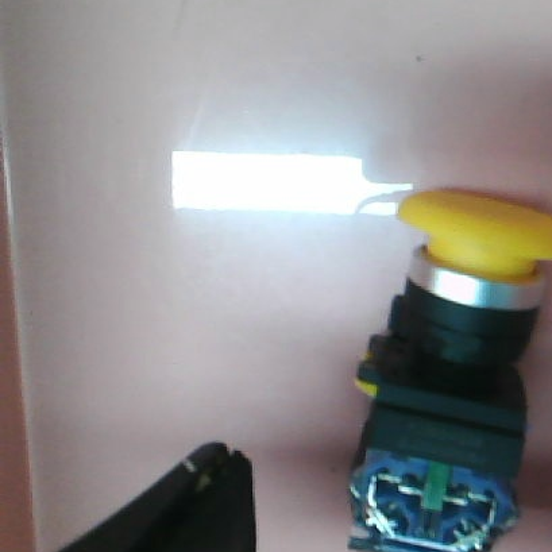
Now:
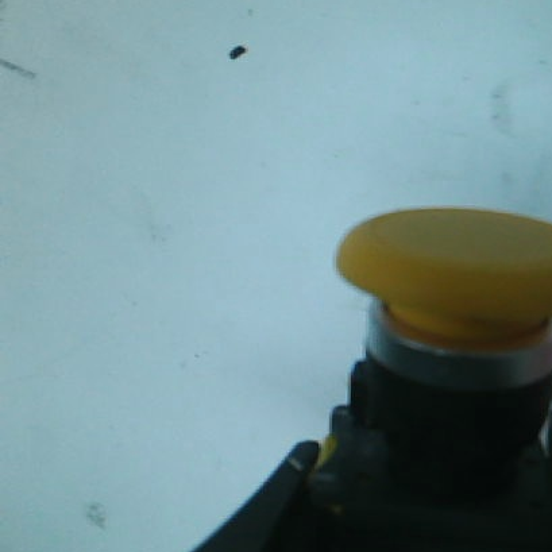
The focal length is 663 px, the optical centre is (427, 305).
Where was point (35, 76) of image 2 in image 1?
out of view
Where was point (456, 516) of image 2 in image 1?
moved
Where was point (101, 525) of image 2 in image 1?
out of view
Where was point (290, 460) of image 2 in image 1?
on the gripper
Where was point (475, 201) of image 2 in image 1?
out of view
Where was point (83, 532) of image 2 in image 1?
out of view
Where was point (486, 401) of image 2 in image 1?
moved
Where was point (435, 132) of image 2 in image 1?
out of view
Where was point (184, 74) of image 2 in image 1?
out of view
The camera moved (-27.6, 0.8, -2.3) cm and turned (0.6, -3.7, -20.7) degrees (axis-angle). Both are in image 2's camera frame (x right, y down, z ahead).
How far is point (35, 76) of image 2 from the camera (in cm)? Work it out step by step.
Match in image 1: out of view, so can't triangulate
Depth by eye: about 24.4 cm
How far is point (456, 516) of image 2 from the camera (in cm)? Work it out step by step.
Match in image 1: it moved, so can't triangulate
Depth by eye: about 8.4 cm
